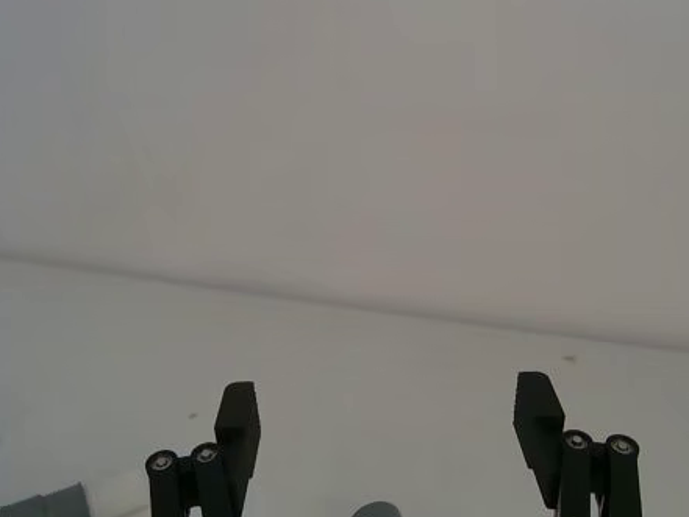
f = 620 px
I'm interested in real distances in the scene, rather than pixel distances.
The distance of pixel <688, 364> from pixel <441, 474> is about 8.8 inches.
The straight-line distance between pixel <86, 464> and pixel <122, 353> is 4.1 inches.
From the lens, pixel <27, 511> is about 11.8 inches away.
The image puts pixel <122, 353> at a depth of 17.3 inches.
